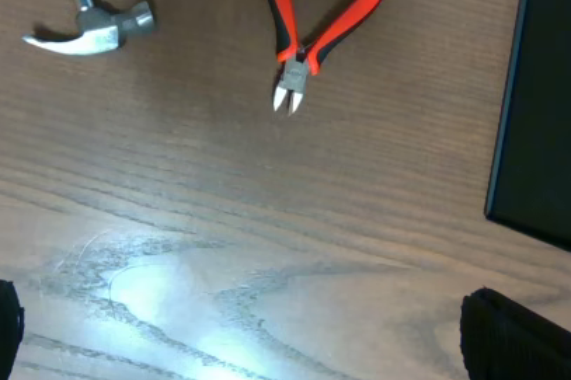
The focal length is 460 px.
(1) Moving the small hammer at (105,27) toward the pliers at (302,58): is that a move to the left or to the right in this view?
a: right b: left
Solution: a
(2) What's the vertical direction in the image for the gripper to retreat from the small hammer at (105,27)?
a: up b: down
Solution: b
